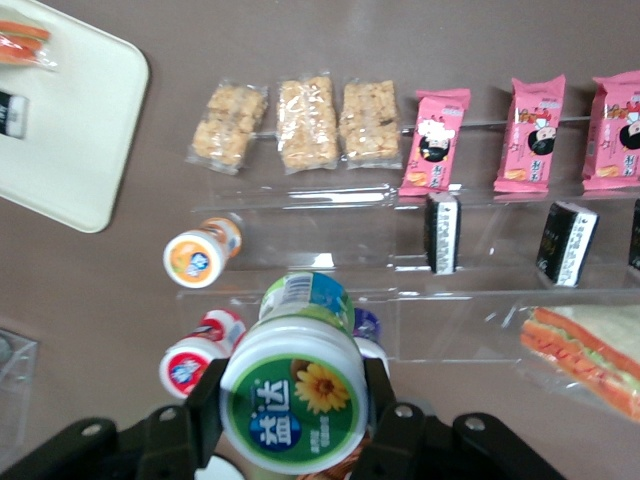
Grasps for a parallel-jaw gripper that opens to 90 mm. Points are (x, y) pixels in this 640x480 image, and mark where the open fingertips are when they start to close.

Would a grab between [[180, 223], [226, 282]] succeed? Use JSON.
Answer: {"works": true}

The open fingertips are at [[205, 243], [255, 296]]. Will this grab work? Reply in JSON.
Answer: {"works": false, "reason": "finger_hits_object"}

